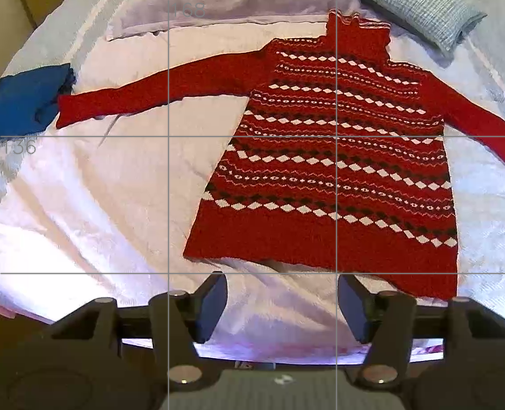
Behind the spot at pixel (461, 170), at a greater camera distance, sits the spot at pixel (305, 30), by 25 centimetres.
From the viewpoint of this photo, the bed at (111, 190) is 53 centimetres away.
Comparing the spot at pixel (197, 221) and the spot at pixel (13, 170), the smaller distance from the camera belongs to the spot at pixel (197, 221).
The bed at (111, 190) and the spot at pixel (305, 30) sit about 60 centimetres from each other.
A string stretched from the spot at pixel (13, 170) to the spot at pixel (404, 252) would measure 74 centimetres.
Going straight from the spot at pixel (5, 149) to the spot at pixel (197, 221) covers 52 centimetres.
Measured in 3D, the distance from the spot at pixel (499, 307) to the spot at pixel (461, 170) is 25 centimetres.
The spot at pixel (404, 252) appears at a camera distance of 45 centimetres.
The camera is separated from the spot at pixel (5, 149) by 60 centimetres.
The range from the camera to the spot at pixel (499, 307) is 39 centimetres.
